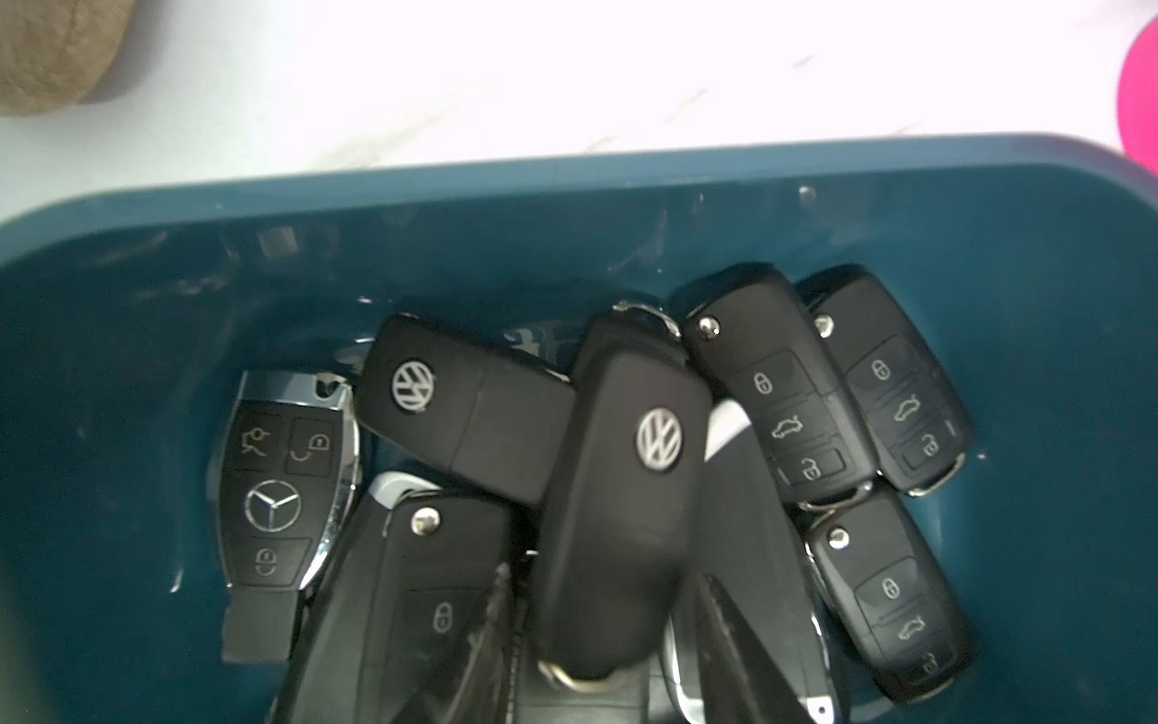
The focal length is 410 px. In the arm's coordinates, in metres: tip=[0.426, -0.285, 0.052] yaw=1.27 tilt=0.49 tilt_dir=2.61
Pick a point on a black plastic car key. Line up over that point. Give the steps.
Black plastic car key: pixel (622, 500)
Going straight down, the gripper lands at: (588, 590)
Gap right in the picture ~ 0.005 m
Gap up in the picture ~ 0.024 m
Picture right, in the arm's axes = (cos(yaw), sin(yaw)) = (cos(1.27), sin(1.27)) = (0.296, 0.955)
Picture up, in the arm's axes = (-sin(yaw), cos(yaw)) = (-0.955, 0.296)
Move = gap right * picture right + gap up * picture up = 0.005 * (0.296, 0.955) + 0.024 * (-0.955, 0.296) = (-0.021, 0.012) m
Target = tip + move = (0.426, -0.285) + (-0.021, 0.012) = (0.405, -0.273) m
Length of the move = sqrt((-0.021)**2 + 0.012**2) = 0.024 m
Lined up before moving (within 0.02 m)? 0.024 >= 0.02, so no
